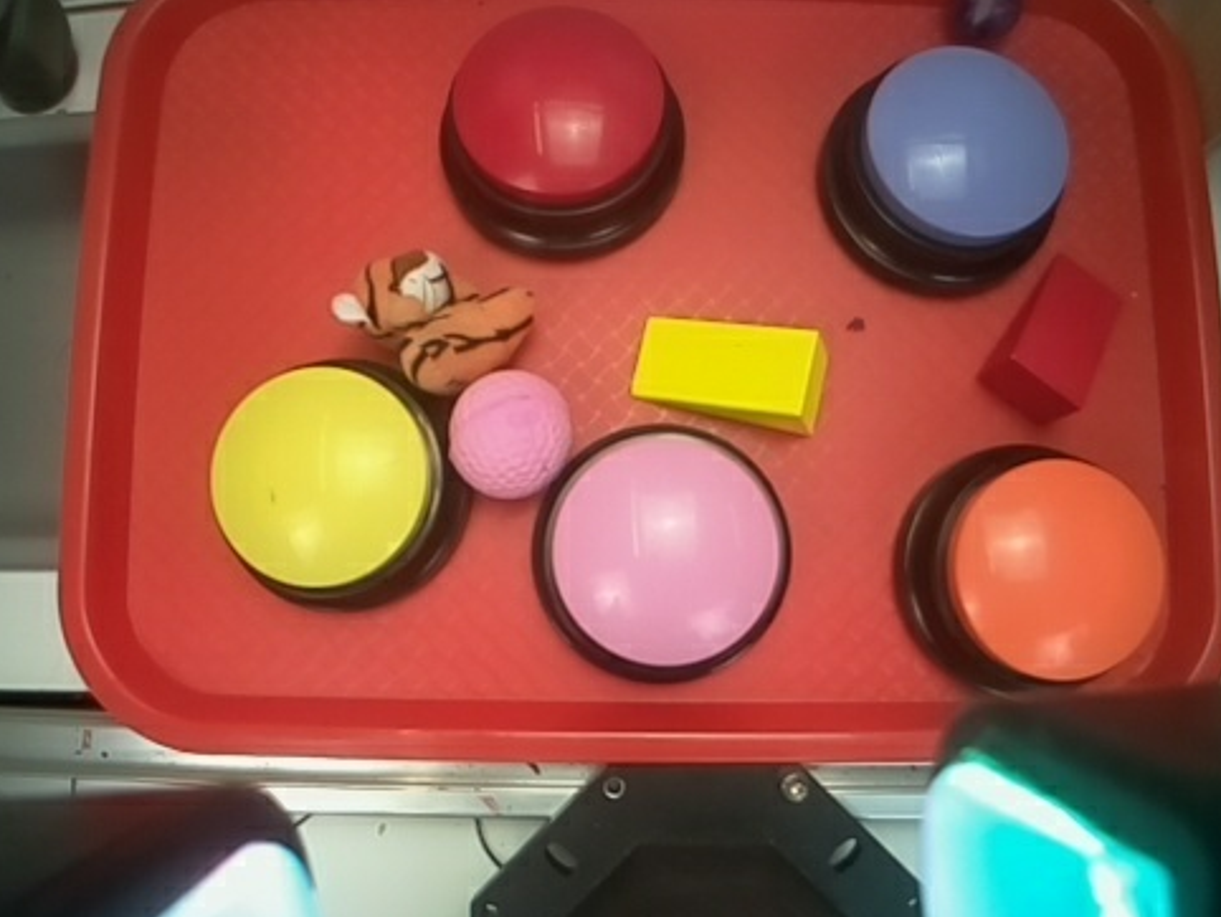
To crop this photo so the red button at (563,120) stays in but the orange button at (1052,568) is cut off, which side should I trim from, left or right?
right
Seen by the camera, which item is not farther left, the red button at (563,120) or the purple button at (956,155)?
the purple button
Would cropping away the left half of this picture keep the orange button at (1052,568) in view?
yes
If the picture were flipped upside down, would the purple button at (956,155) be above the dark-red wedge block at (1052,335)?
no
